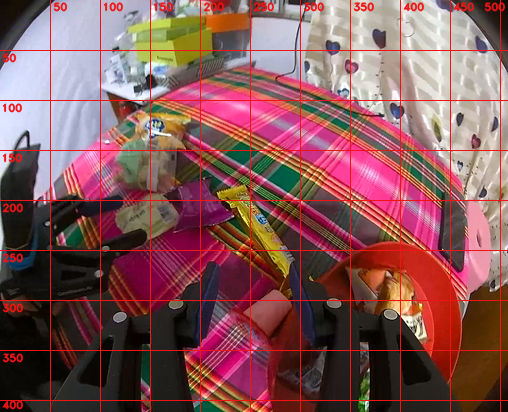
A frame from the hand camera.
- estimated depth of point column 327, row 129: 319mm
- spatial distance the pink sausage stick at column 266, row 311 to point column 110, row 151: 373mm
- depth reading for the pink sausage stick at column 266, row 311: 141mm
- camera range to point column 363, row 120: 358mm
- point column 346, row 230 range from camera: 213mm
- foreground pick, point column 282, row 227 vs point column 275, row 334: Point column 275, row 334
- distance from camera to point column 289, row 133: 303mm
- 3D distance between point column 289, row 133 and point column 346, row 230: 187mm
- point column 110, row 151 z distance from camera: 285mm
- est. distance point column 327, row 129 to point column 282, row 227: 228mm
